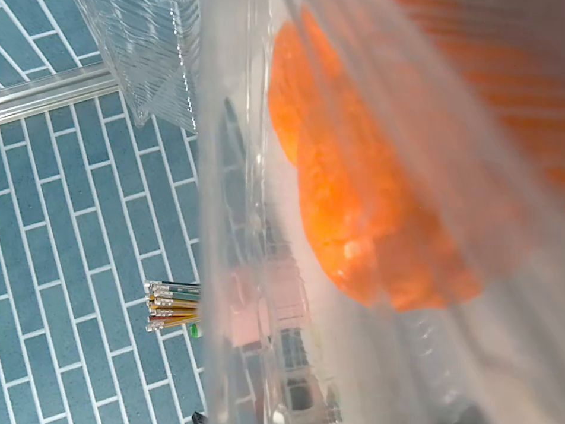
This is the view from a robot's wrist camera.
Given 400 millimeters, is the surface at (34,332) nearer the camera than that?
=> No
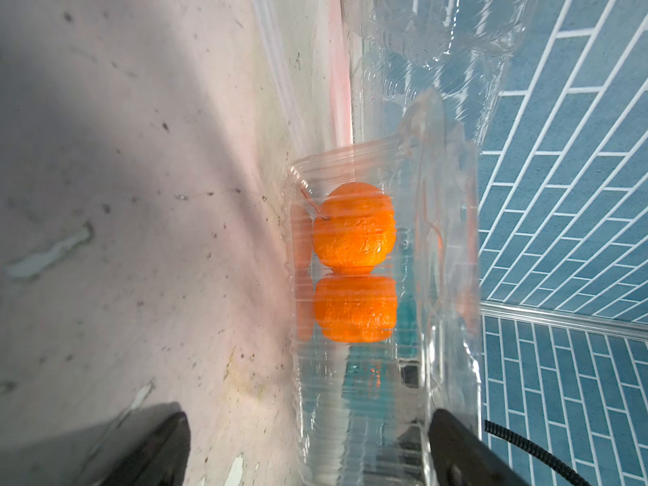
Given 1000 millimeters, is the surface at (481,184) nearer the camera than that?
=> Yes
